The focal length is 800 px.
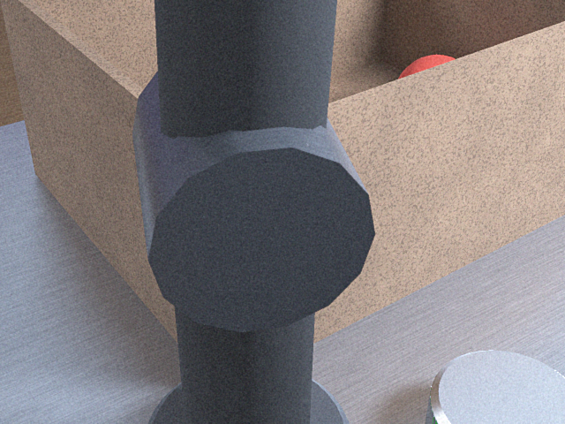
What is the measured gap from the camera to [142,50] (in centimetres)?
68.1

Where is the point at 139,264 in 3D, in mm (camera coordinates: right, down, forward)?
(-96, 35, 533)

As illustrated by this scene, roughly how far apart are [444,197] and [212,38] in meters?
0.304

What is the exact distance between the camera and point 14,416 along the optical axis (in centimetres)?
47.0

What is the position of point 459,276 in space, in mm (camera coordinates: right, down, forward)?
(127, 46, 581)

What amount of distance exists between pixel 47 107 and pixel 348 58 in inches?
14.01

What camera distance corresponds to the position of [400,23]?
0.824 m

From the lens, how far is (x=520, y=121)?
0.540 metres

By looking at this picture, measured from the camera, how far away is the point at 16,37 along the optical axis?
0.592m

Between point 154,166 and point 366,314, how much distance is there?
283 millimetres

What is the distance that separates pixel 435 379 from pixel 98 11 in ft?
1.286

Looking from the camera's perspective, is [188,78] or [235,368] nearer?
[188,78]

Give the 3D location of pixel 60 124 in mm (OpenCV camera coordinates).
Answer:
(-161, -63, 574)

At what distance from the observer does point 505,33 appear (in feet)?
2.356

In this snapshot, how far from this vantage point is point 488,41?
73.7 cm

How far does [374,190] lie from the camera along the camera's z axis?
0.483 m

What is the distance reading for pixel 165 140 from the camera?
0.978ft

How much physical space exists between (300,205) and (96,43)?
1.387ft

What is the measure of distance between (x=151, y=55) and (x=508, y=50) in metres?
0.320
